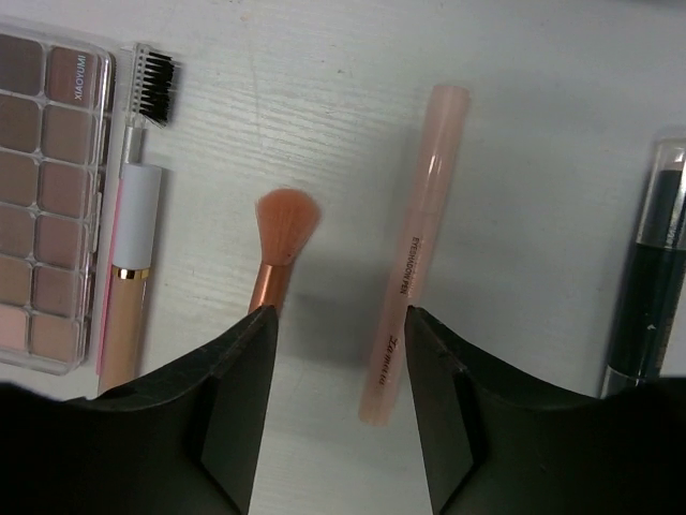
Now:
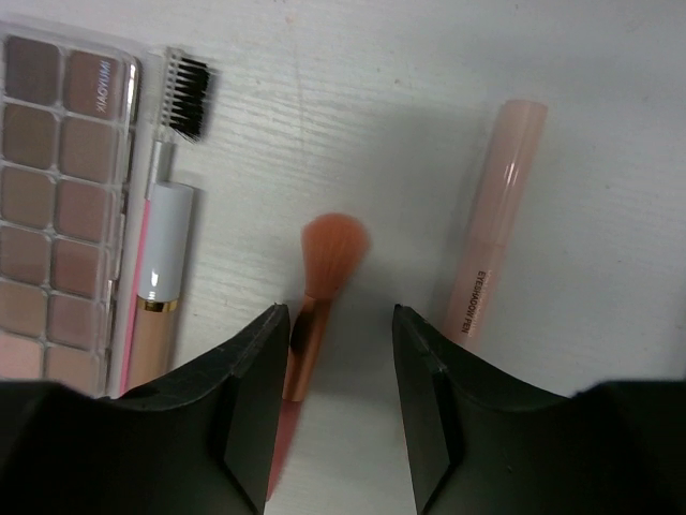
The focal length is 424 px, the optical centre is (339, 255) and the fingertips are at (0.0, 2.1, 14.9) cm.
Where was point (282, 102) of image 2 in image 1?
[239, 91]
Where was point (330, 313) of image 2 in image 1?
[284, 278]
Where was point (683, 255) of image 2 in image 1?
[599, 223]
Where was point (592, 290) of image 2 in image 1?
[519, 255]
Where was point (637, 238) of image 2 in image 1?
[557, 208]
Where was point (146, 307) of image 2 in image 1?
[119, 274]
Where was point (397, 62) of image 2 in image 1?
[338, 55]
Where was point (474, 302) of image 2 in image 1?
[410, 265]
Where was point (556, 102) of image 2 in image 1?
[477, 86]
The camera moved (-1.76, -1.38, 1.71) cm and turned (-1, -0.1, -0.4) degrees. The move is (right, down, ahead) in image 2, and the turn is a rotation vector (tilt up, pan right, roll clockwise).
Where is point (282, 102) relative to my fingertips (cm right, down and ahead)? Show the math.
Same point in image 1: (239, 91)
Lens distortion: small
Without the rotation = (239, 91) rotated by (1, 0.1, 0.4) degrees = (240, 82)
Parallax in x = 240 - 282 = -42 px
Pixels from centre = 240 - 339 = -99 px
Depth = (focal length * move right - pixels from centre * move ahead) / parallax = (424 * (-1.76) - (-99) * 1.71) / (-42) = (-746.24 - (-169.29)) / (-42) = -576.95 / (-42) = 13.7 cm
Right of the camera = (x - centre x) * depth / focal length = (282 - 339) * 13.7 / 424 = -1.8 cm
Down from the camera = (y - centre y) * depth / focal length = (102 - 255) * 13.7 / 424 = -4.9 cm
From the fingertips = (right, down, depth) - fingertips = (-1.8, -4.9, 13.7) - (0.0, 2.1, 14.9) = (-1.8, -7.0, -1.2) cm
Would closing now pinch that exact spot? no
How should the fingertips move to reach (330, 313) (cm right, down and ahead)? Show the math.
Same point in image 1: (284, 278)
Lens distortion: small
Without the rotation = (284, 278) rotated by (1, 0.1, 0.4) degrees = (285, 270)
Parallax in x = 285 - 330 = -45 px
Pixels from centre = 285 - 339 = -54 px
Depth = (focal length * move right - pixels from centre * move ahead) / parallax = (424 * (-1.76) - (-54) * 1.71) / (-45) = (-746.24 - (-92.34)) / (-45) = -653.9 / (-45) = 14.5 cm
Right of the camera = (x - centre x) * depth / focal length = (330 - 339) * 14.5 / 424 = -0.3 cm
Down from the camera = (y - centre y) * depth / focal length = (313 - 255) * 14.5 / 424 = 2.0 cm
From the fingertips = (right, down, depth) - fingertips = (-0.3, 2.0, 14.5) - (0.0, 2.1, 14.9) = (-0.3, -0.1, -0.4) cm
Would closing now pinch that exact spot? yes
